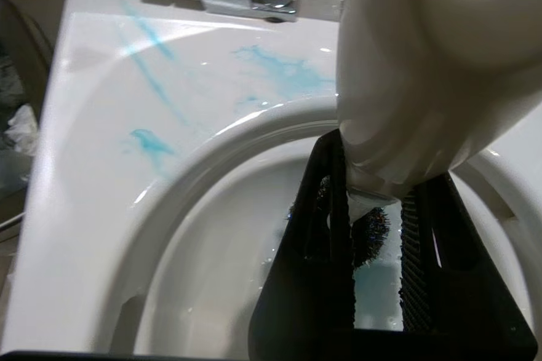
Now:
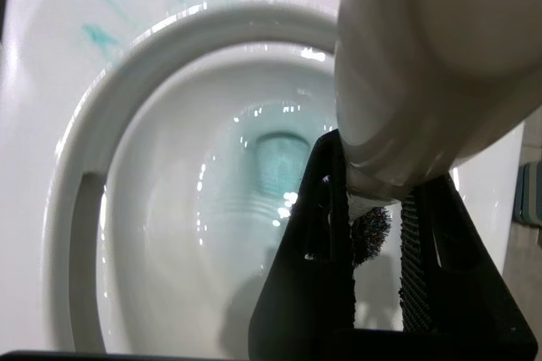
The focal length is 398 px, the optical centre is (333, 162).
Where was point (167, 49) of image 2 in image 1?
[228, 153]
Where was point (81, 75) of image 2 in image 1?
[127, 192]
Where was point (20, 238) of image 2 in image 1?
out of view
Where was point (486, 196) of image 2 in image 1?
out of view
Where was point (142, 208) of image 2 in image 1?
[184, 328]
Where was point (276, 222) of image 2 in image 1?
hidden
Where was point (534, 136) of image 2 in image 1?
out of view
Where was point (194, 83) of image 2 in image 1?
[252, 180]
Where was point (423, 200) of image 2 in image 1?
on the gripper
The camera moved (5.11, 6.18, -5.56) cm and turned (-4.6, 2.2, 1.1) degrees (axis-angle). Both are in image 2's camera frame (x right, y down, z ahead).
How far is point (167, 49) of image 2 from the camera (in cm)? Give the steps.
Same point in image 1: (228, 153)
Lens distortion: small
With the camera's turn undone = (228, 153) rotated by (4.6, -2.2, -1.1) degrees = (210, 123)
Disparity in y = 123 - 49 = 74 px
Pixels from centre = 123 - 162 = -39 px
Depth = (focal length * move down - pixels from centre * move ahead) / disparity = (398 * 6.18 - (-39) * (-5.56)) / 74 = (2459.64 - 216.84) / 74 = 2242.8 / 74 = 30.3 cm
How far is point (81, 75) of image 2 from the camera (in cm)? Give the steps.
Same point in image 1: (127, 192)
Lens distortion: small
With the camera's turn undone = (127, 192) rotated by (4.6, -2.2, -1.1) degrees = (108, 164)
Disparity in y = 164 - 75 = 89 px
Pixels from centre = 164 - 162 = 2 px
Depth = (focal length * move down - pixels from centre * move ahead) / disparity = (398 * 6.18 - 2 * (-5.56)) / 89 = (2459.64 - (-11.12)) / 89 = 2470.76 / 89 = 27.8 cm
